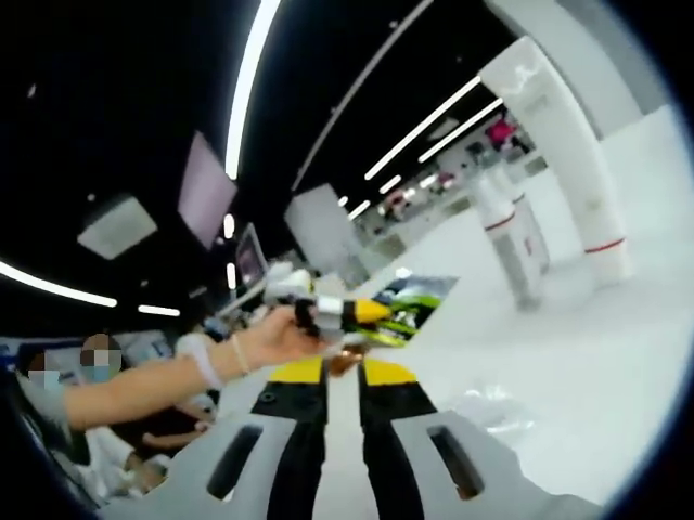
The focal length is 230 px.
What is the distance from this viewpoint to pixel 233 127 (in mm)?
1858

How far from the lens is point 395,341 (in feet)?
0.859

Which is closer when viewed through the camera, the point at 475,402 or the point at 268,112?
the point at 475,402

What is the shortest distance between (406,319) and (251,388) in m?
0.319

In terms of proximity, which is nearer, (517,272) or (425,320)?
(517,272)

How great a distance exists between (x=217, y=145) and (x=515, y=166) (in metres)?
3.168

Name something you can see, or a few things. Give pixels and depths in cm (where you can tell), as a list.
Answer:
- pack (409, 301): 31.5 cm
- clear sachet (487, 417)
- clear bottle (508, 245)
- table (607, 358)
- tall white tube (553, 152)

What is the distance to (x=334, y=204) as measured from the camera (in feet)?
15.672

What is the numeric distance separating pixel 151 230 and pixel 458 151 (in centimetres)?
577.3

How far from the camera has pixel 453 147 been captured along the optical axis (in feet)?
13.676

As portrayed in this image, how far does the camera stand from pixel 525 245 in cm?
13.8

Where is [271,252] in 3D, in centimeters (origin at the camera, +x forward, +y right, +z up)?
(488.6, -160.4, 12.4)

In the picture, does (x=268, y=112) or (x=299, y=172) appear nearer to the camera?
(x=268, y=112)

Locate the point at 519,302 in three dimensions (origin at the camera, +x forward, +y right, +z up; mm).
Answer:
(156, 152, -38)

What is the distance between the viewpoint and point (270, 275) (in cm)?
34.3

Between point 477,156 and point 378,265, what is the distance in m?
3.315

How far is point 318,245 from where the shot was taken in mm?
4516

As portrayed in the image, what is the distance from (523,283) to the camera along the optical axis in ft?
0.468
